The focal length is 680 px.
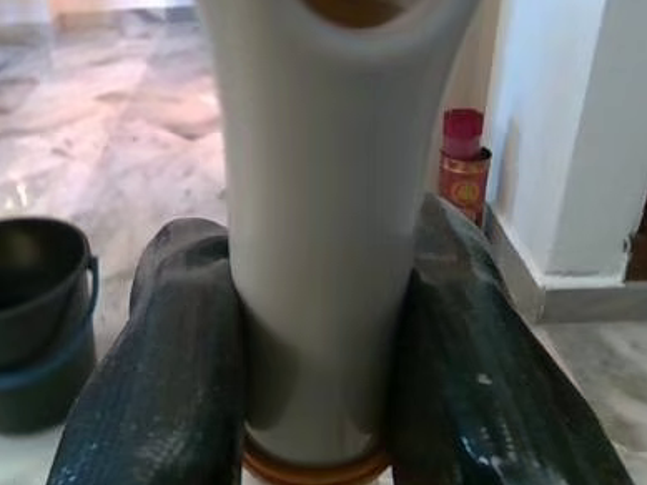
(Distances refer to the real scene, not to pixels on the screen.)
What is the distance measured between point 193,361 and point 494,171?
4.872ft

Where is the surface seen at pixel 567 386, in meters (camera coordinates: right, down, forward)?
(0.023, 0.013, 0.067)

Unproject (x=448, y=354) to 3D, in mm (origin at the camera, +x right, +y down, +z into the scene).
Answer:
(12, 11, 67)

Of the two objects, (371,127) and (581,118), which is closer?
(371,127)

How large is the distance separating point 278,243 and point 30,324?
0.957 m

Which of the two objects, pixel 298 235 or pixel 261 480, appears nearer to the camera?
pixel 298 235

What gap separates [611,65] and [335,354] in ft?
3.605

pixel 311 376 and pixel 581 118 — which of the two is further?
pixel 581 118

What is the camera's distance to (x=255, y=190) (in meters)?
0.067

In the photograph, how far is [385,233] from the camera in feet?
0.228

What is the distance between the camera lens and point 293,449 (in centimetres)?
8.7

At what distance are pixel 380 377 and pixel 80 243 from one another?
3.477ft

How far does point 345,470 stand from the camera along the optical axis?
9.0 centimetres

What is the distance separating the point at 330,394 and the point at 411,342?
0.042ft

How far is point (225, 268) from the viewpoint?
7.7 cm

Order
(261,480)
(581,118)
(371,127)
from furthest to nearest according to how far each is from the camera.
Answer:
1. (581,118)
2. (261,480)
3. (371,127)

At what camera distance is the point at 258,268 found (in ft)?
0.236

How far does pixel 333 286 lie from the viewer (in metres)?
0.071

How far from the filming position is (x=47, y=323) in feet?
3.109

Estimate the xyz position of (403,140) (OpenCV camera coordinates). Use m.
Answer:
(0.007, -0.010, 0.065)

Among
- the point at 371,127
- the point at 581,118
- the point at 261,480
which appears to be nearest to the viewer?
the point at 371,127

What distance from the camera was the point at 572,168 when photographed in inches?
45.16

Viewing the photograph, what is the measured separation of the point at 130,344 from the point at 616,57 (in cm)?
111.6
